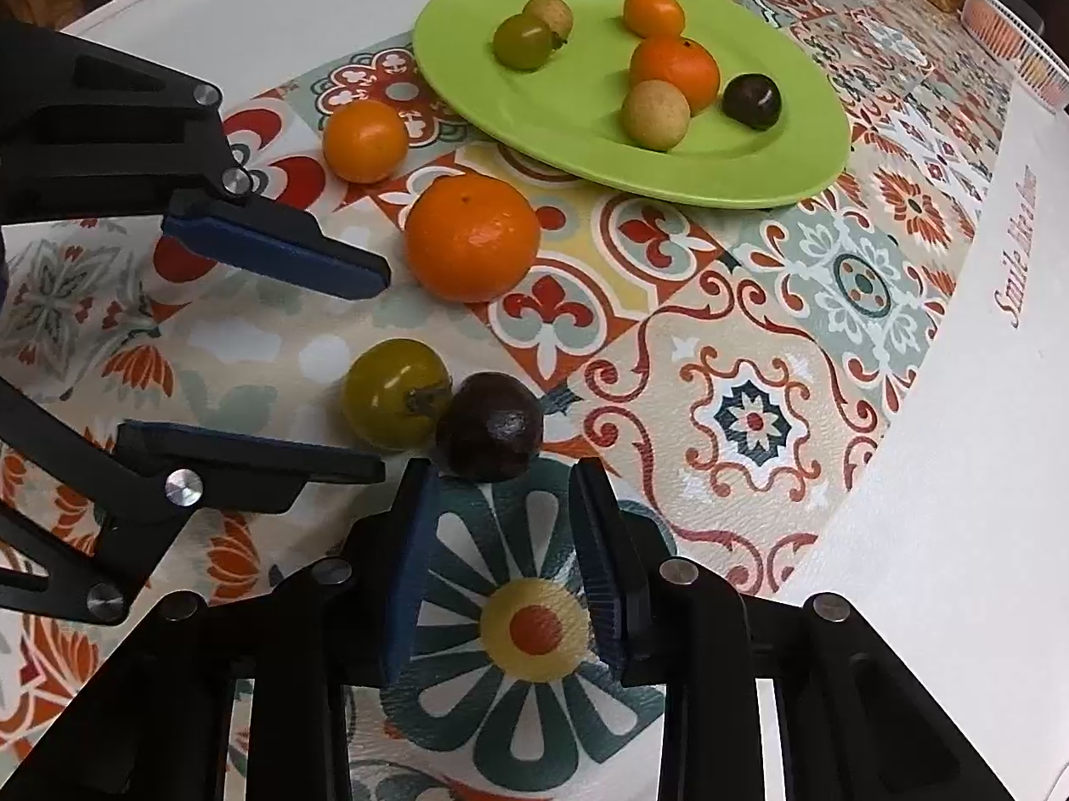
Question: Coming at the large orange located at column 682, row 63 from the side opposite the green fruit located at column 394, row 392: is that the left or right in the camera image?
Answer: Right.

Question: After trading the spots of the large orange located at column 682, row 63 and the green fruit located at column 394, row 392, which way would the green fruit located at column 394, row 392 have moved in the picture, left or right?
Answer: Right.

